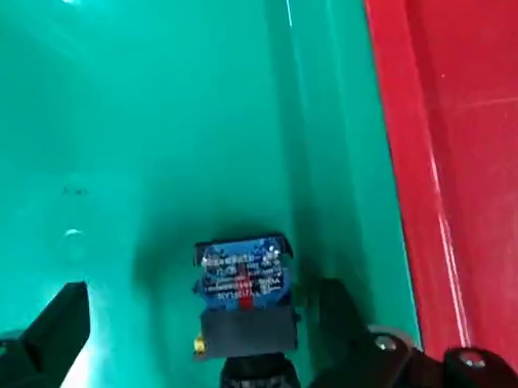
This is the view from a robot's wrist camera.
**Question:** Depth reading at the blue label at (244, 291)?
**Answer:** 0.140m

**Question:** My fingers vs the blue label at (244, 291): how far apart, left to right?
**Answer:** right 0.014m

